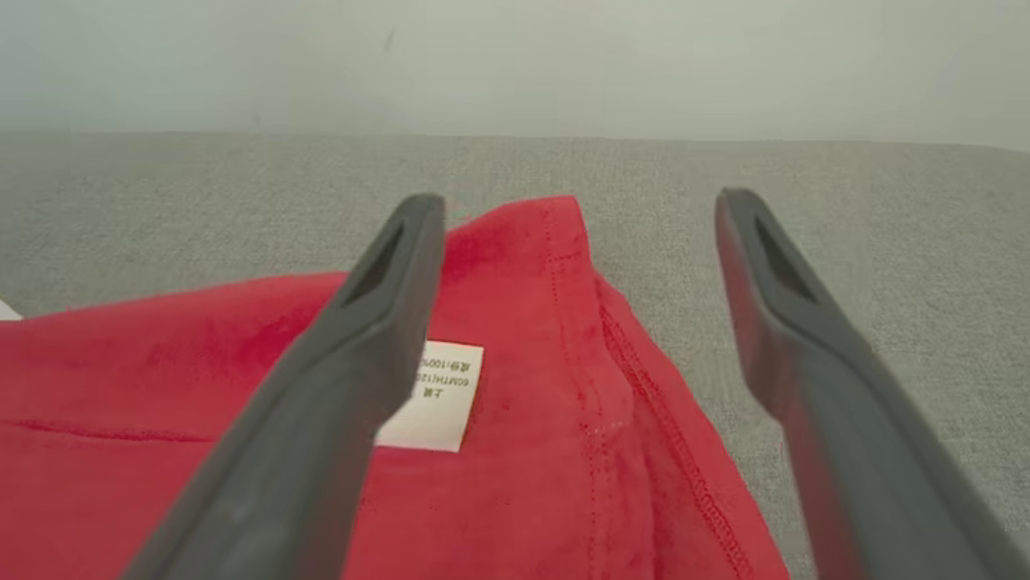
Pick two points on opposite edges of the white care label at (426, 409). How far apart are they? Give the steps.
Real size ≈ 3.3 cm
Edge pixels: (416, 448), (446, 342)
Apparent size = √((446 - 416)² + (448 - 342)²) = 110 px
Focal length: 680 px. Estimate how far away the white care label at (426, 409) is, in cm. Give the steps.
Distance from the camera = focal length · real size / apparent size = 680 · 3.3 / 110 = 20.4 cm
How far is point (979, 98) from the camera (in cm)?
57.1
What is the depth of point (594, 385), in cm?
22.6
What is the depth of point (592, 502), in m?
0.192
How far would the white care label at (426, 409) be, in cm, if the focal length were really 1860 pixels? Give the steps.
Distance from the camera = focal length · real size / apparent size = 1860 · 3.3 / 110 = 55.8 cm
